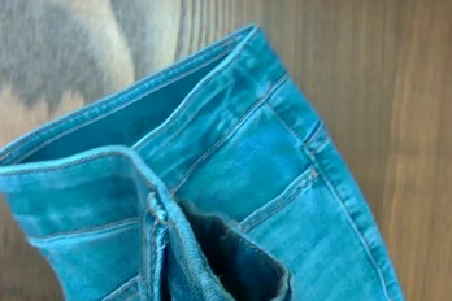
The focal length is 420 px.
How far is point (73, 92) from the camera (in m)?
0.246
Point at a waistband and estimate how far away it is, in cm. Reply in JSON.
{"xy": [75, 192], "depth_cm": 23.9}
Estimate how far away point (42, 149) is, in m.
0.240
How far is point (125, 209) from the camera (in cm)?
24.5
